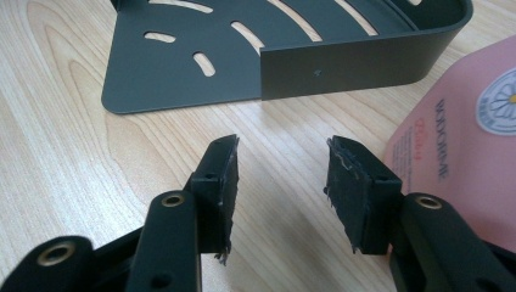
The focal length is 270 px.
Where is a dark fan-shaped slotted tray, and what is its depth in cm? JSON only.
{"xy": [156, 79], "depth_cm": 17.3}
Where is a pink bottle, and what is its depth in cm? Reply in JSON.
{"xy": [450, 153], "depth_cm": 7.7}
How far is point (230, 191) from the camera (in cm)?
8.4
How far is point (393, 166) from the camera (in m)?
0.119
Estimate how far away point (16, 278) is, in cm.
4.7
